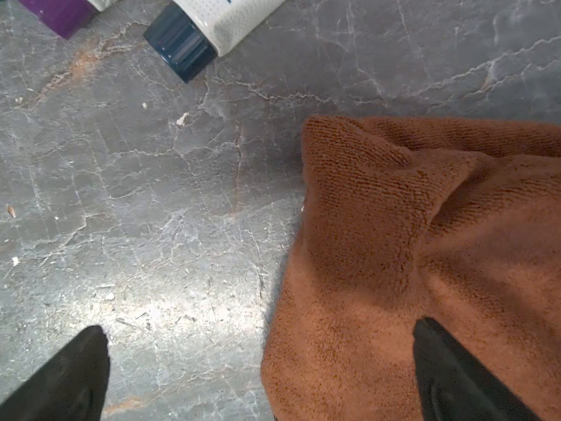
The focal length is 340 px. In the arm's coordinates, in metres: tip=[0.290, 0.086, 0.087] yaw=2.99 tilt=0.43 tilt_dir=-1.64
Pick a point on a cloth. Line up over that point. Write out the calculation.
Cloth: at (487, 235)
Spot straight below the gripper: (265, 266)
Gap right in the image: about 0.084 m
Gap up in the image: about 0.025 m
Image right, in the arm's axes = (cos(yaw), sin(yaw)) = (cos(2.99), sin(2.99)) = (-0.989, 0.151)
Image up, in the arm's axes = (-sin(yaw), cos(yaw)) = (-0.151, -0.989)
Move = gap right * image right + gap up * image up = 0.084 * (-0.989, 0.151) + 0.025 * (-0.151, -0.989) = (-0.087, -0.012) m
New position = tip + move = (0.290, 0.086) + (-0.087, -0.012) = (0.203, 0.074) m
Distance to move = sqrt((-0.087)^2 + (-0.012)^2) = 0.088 m
Lined up to begin with (within 0.02 m)? 0.088 >= 0.02, so no
